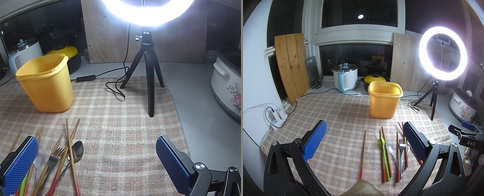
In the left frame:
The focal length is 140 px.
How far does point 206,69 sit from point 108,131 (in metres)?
0.526

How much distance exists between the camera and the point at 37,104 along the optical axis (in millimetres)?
354

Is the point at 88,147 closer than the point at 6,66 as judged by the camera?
Yes

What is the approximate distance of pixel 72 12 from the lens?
55.9cm

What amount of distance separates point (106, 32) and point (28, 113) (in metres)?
0.427

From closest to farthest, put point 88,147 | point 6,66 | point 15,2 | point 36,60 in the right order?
1. point 88,147
2. point 36,60
3. point 15,2
4. point 6,66

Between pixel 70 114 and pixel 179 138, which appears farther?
pixel 70 114

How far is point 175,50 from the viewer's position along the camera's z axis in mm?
562

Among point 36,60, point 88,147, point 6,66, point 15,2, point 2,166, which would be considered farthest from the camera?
point 6,66

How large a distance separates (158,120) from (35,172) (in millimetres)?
321

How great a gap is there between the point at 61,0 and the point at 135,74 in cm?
49.7

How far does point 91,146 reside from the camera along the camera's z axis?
11.70 inches

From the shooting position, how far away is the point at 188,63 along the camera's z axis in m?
0.589

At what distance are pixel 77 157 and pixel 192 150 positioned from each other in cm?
25.5

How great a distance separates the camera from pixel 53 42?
65.6cm

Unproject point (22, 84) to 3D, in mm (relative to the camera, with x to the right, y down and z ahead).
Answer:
(-253, -34, 300)

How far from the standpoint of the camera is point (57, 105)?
358 mm

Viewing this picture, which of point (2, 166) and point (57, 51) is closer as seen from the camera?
point (2, 166)

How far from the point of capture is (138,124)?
343 mm

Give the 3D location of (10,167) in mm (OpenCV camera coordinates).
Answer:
(-64, 44, 58)

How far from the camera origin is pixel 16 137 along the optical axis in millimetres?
303

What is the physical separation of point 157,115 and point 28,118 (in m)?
0.379

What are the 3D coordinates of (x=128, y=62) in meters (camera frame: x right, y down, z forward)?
(0.040, -0.154, 0.602)
